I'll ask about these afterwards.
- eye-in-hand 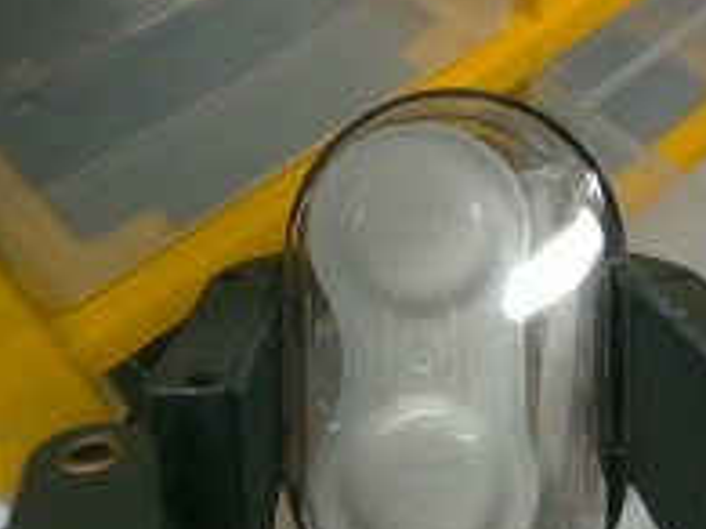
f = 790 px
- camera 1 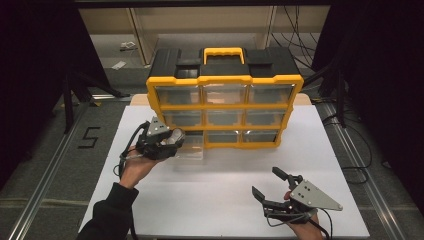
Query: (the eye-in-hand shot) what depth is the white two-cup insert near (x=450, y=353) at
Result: 8.0cm
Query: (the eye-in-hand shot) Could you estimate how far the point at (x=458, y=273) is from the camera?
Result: 7.9cm
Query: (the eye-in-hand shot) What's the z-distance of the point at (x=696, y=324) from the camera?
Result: 7.5cm
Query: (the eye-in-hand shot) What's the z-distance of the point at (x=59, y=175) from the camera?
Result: 12.4cm
